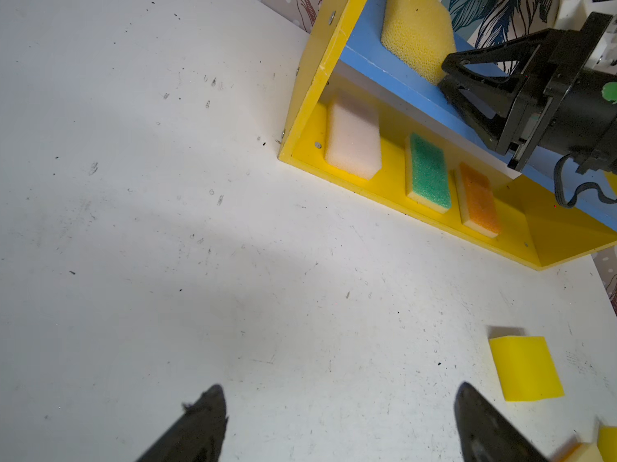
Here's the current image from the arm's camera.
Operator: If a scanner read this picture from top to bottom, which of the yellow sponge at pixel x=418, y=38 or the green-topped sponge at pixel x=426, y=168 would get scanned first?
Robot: the yellow sponge
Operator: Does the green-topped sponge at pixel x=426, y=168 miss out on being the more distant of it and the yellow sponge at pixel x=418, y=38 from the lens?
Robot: no
